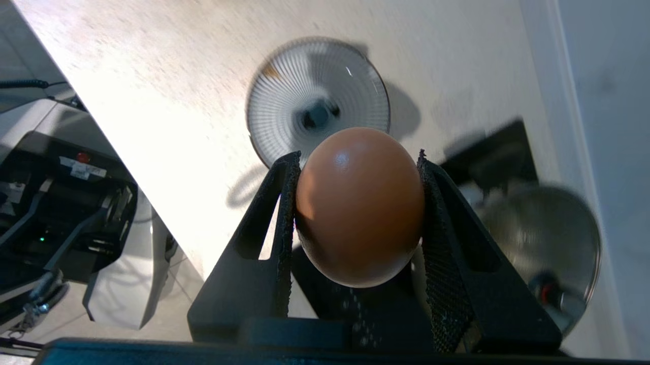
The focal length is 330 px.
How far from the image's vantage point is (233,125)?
0.400m

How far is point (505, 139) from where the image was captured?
52.0 cm

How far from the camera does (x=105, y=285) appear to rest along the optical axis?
892 mm

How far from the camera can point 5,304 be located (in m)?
0.622

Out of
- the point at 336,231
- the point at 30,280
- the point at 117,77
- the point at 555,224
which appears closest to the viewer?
the point at 336,231

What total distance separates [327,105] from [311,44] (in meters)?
0.075

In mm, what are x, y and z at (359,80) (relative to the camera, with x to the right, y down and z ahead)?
(41, -132, 418)

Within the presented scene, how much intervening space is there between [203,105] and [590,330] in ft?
2.631

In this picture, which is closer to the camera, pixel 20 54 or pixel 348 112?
pixel 348 112

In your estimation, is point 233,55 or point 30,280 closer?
point 233,55

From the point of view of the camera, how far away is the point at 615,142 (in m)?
0.484

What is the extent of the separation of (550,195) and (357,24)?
1.091ft

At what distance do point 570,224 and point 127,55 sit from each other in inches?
23.25

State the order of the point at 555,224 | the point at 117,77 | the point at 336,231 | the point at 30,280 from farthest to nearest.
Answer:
the point at 30,280, the point at 555,224, the point at 117,77, the point at 336,231

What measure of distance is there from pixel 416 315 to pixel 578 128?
0.394 meters

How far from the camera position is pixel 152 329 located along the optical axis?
3.916 ft

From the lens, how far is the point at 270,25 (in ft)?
1.283

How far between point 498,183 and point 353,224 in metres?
0.333

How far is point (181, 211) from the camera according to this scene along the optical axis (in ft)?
1.301

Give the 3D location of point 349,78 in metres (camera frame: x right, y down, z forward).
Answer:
(0.028, -0.134, 0.416)

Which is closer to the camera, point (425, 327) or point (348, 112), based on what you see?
point (348, 112)

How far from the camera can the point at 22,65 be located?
38.15 inches

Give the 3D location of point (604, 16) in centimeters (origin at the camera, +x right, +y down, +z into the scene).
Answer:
(35.7, -21.6, 42.0)
